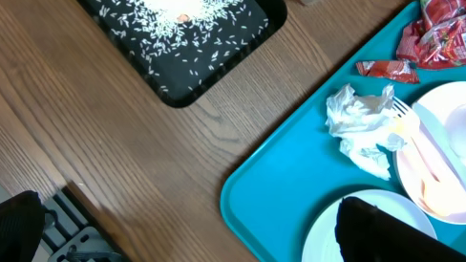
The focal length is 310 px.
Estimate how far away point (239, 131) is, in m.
0.40
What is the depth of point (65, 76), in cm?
38.4
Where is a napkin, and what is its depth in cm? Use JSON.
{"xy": [360, 115], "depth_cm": 36.0}
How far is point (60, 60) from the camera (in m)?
0.38
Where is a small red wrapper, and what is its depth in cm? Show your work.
Pixel: (394, 70)
Edge pixels: (356, 63), (416, 74)
Size in pixels = sqrt((416 - 356)**2 + (74 - 63)**2) = 61 px
True size ~ 8.0 cm
Depth = focal length * true size / size in pixels = 310 * 8.0 / 61 = 40.7 cm
